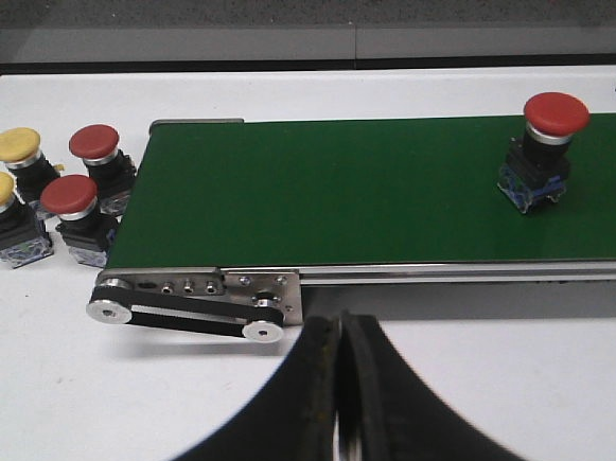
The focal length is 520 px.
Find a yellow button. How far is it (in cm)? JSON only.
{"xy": [19, 142], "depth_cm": 41.6}
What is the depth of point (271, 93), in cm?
57.9
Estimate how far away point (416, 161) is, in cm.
40.4
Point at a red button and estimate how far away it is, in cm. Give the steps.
Position in the image: (555, 113)
Endpoints: (525, 114), (588, 114)
Size in pixels = 588 - 525 = 63 px
True size ≈ 3.7 cm
Distance from the camera = focal length × true size / size in pixels = 520 × 3.7 / 63 = 30.5 cm
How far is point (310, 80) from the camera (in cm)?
59.6
